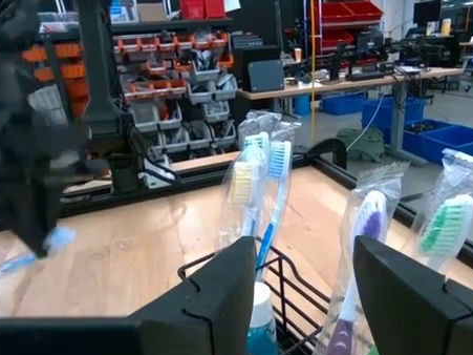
### Find the gripper-frame vertical offset from the pointing axis to the white cap at column 263, row 313. Give it in m.
down by 0.10

### The blue bottle at column 261, row 339: how far in front of the fingers, along the direction the hand points? Give it in m.
0.08

### Quick sanity check: is the toothbrush at column 370, row 220 closer than 0.024 metres to the end effector tips? Return a boolean.
False

### The blue bottle at column 261, row 339 is the target. How far do I shift sideways and vertically to align? Give it in m.
left by 0.02, down by 0.12

### What's the forward offset of the white cap at column 263, row 313 from the fingertips along the tool axis? Give it in m.
0.09

### To grab the white cap at column 263, row 313, do I steer left or right?
left

